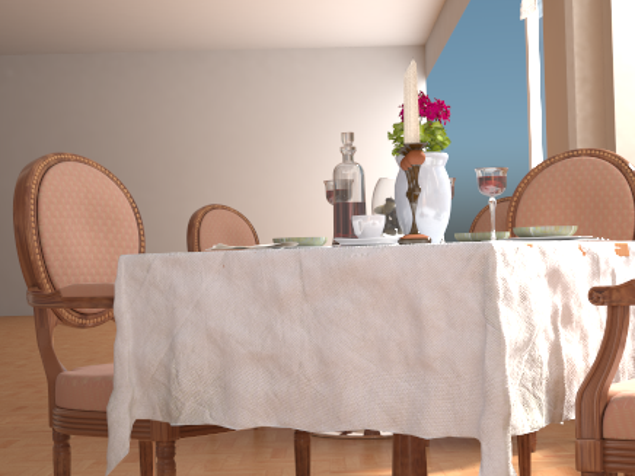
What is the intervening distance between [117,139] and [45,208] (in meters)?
17.2

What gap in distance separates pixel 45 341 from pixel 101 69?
17463 millimetres

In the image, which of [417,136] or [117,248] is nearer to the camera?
[417,136]

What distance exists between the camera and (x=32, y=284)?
2889 mm

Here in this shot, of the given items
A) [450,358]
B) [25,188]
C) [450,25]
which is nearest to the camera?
[450,358]

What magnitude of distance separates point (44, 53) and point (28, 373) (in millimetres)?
12228

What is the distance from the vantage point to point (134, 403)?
2395mm

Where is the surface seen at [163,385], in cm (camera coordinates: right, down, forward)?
(-28, 27, 235)

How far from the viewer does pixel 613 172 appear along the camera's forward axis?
10.6 feet

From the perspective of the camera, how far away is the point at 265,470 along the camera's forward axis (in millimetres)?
4103

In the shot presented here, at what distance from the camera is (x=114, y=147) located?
19.9 meters

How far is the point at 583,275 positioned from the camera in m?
2.27

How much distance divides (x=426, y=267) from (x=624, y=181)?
1309mm

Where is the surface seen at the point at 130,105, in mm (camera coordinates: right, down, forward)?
(-2872, -2036, 19894)

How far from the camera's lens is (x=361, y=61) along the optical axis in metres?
19.9

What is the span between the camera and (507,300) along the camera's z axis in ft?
6.60

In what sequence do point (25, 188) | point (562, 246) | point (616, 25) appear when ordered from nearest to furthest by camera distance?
point (562, 246) < point (25, 188) < point (616, 25)

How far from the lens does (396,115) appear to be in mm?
19873

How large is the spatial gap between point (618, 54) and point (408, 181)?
3158 millimetres

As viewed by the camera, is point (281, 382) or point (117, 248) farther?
point (117, 248)

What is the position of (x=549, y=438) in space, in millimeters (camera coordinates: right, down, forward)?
(837, 724, 4636)

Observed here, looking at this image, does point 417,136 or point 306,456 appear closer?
point 417,136

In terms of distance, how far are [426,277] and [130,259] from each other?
0.63 metres
